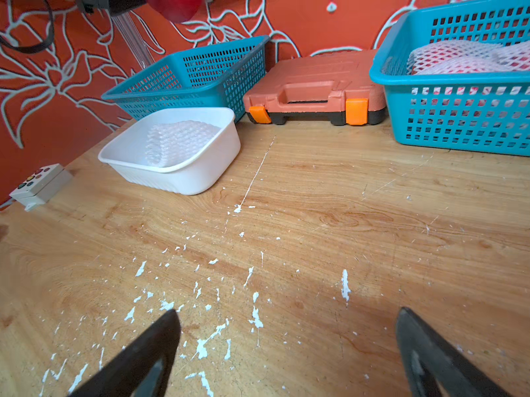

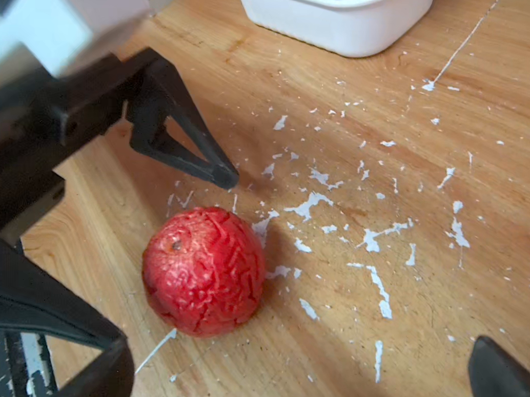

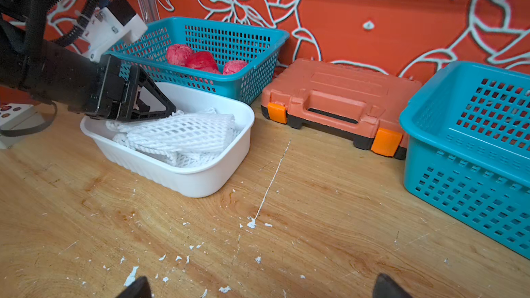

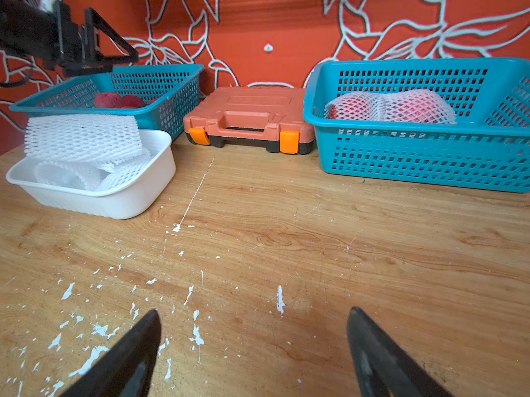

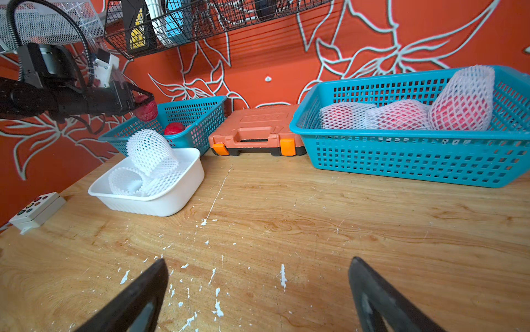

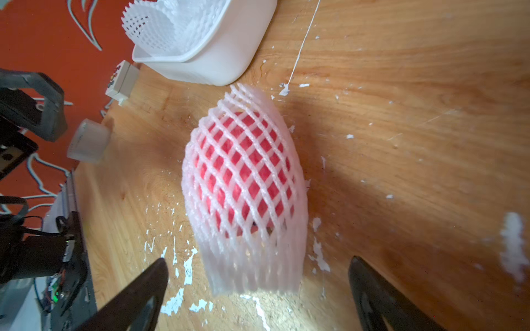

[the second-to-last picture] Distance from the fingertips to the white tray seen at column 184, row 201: 337 millimeters.
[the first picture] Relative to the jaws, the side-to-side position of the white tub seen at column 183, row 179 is 153 millimeters to the left.
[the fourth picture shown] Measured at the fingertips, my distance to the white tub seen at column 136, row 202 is 300 millimeters.
